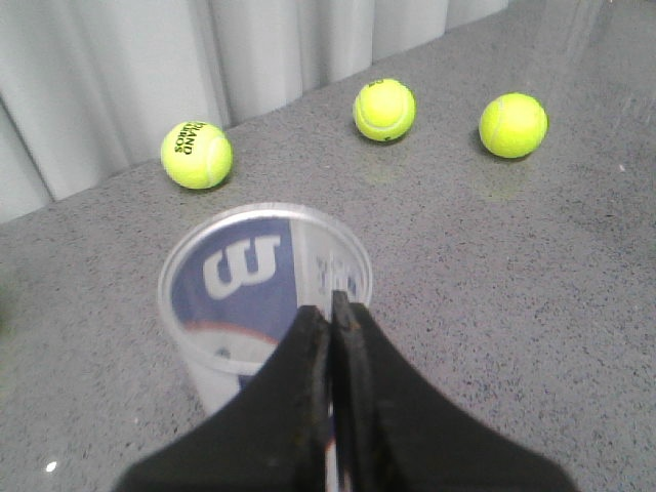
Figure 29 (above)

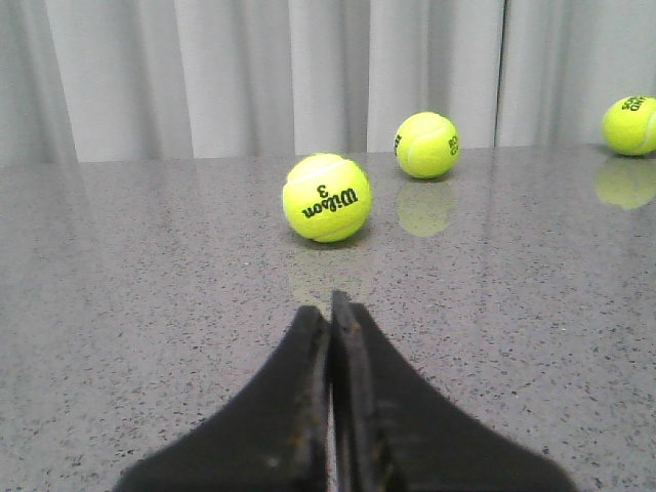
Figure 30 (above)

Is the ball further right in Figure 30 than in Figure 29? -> Yes
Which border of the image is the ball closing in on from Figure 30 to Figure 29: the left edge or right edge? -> Left edge
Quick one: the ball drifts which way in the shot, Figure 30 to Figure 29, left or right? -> Left
